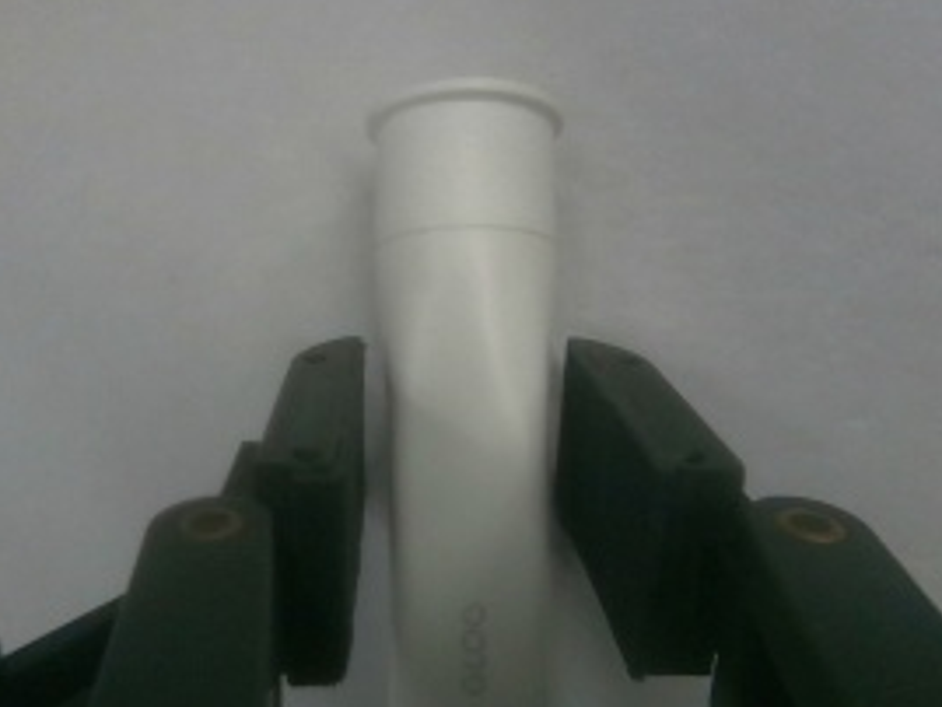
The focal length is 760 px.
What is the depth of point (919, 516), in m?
0.11
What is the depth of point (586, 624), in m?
0.11
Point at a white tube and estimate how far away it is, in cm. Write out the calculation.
Position in the image: (467, 435)
Edge pixels: (390, 423), (551, 423)
Size in the image = 551 - 390 = 161 px
Physical size ≈ 1.9 cm
Depth = focal length × physical size / size in the image = 760 × 1.9 / 161 = 9.0 cm
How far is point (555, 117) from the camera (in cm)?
9.8
